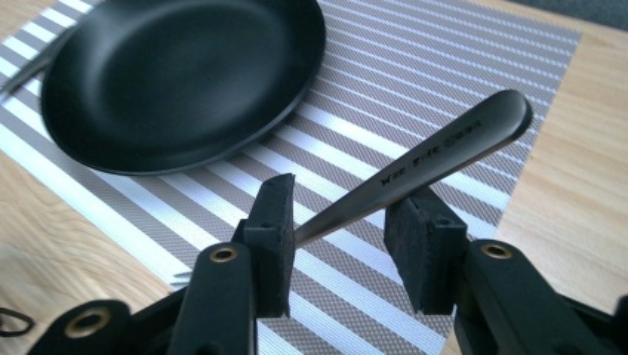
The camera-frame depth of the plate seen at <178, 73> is 254 millimeters.
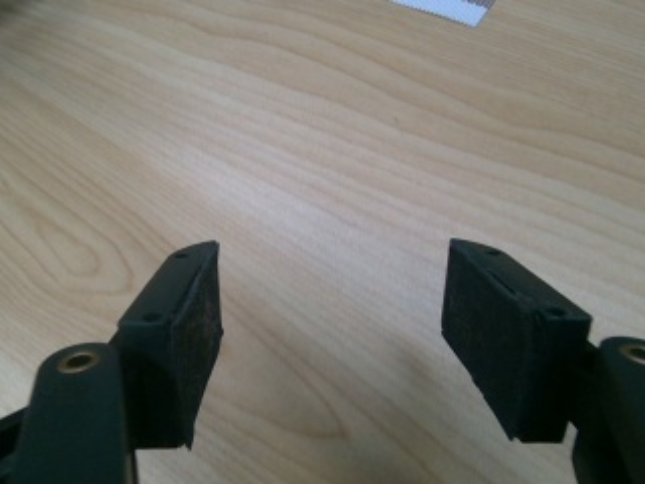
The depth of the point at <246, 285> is 133 millimeters.
